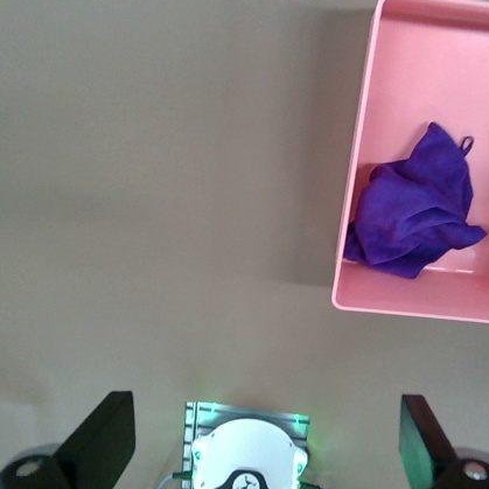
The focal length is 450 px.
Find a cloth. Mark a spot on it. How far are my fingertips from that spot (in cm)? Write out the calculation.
Where the fingertips would meet: pixel (271, 403), depth ≈ 16.4 cm
Cloth: pixel (413, 208), depth ≈ 49.8 cm
Forward = object depth − fingertip depth = 49.8 − 16.4 = 33.4 cm
Right of the fingertips ≈ 13.4 cm
Down from the fingertips ≈ -9.3 cm
Straight-line distance = √(forward² + right² + down²) = √(33.4² + 13.4² + (-9.3)²) = 37.2 cm
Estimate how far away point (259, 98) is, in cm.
51.0
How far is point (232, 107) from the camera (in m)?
0.51
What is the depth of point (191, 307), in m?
0.63
